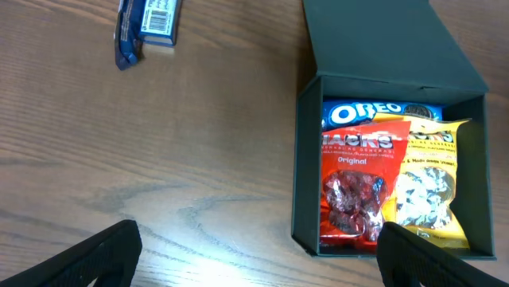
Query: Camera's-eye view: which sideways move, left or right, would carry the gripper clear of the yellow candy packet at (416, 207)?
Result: left
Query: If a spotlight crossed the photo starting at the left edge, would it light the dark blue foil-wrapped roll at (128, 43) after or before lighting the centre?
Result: before
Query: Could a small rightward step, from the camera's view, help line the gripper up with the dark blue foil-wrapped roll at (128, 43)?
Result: no
